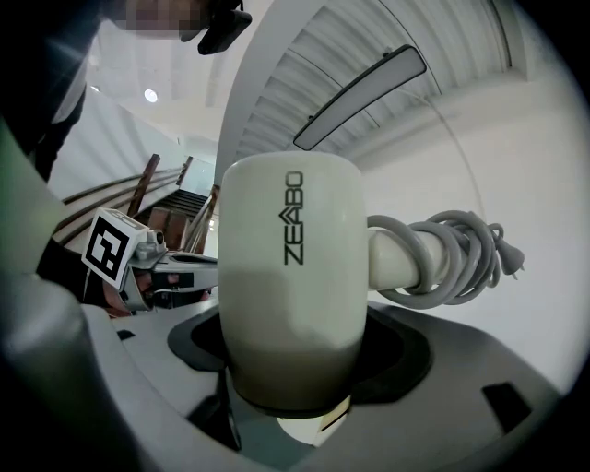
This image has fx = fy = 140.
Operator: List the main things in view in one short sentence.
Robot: A pale appliance with a coiled grey cord, gripper jaws, a white cube with a square marker, a ceiling light, wooden railings and part of a person are in view.
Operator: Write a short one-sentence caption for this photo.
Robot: A gripper holds a pale hair dryer with its cord wrapped around the handle.
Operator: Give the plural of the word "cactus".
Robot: Cacti or cactuses
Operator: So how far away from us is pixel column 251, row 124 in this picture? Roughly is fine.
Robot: 129 cm
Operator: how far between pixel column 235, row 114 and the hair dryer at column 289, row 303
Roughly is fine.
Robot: 156 cm
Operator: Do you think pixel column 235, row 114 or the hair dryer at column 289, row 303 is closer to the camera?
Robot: the hair dryer at column 289, row 303
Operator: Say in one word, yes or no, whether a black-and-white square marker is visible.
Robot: Yes
